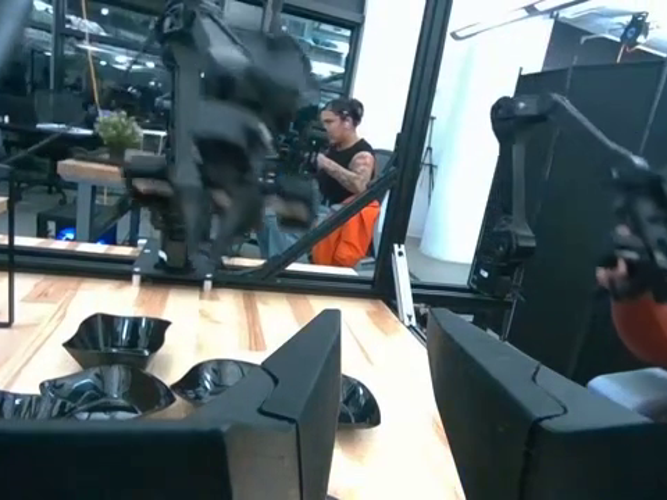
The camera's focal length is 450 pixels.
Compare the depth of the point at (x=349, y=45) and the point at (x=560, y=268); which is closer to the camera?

point at (x=560, y=268)

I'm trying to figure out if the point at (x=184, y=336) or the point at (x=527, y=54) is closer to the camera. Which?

point at (x=184, y=336)

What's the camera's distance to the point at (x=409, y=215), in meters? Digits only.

0.80

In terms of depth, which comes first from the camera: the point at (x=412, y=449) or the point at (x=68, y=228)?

point at (x=412, y=449)

